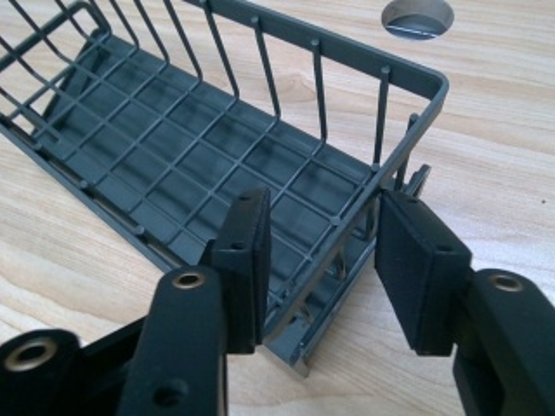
> What is the Euclidean distance between the spot at pixel x=172, y=300 and the spot at pixel x=450, y=328 in mm?
56 mm.
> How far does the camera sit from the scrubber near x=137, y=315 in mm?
Scrubber not visible.
> Find the counter. Give the pixel, then the depth in mm.
x=552, y=130, 204 mm
> Roughly how far is the spot at pixel x=87, y=19 from the spot at pixel x=288, y=104 in the actual scene in mm?
210 mm.
